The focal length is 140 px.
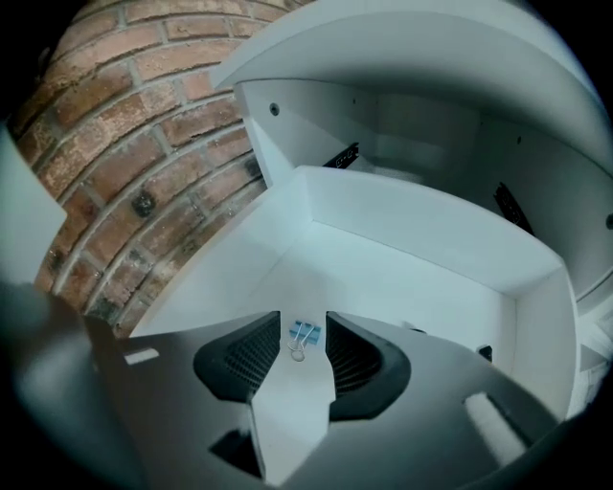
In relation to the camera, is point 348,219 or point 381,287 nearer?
point 381,287

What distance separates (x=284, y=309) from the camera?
0.143m

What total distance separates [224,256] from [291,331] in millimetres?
95

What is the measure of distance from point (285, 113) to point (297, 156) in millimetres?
57

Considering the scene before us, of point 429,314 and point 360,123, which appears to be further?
point 360,123

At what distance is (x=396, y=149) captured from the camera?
16.36 inches

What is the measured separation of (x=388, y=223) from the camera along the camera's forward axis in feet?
0.462

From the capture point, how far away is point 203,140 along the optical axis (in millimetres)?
178

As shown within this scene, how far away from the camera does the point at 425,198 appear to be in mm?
102

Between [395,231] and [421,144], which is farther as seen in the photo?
[421,144]

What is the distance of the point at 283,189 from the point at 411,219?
133 mm

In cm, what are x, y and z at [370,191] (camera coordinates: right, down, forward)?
(6.4, -5.0, 13.2)

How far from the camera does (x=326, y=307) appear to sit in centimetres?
13.7

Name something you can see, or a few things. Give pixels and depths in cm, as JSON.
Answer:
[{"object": "open white drawer", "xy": [431, 238], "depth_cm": 11.8}]

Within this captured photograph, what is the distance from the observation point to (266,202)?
137 mm

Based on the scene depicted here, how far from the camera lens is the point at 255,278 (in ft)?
0.510

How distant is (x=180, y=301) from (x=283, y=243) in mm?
124

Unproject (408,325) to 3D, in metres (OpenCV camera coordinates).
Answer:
(0.097, 0.079, 0.108)
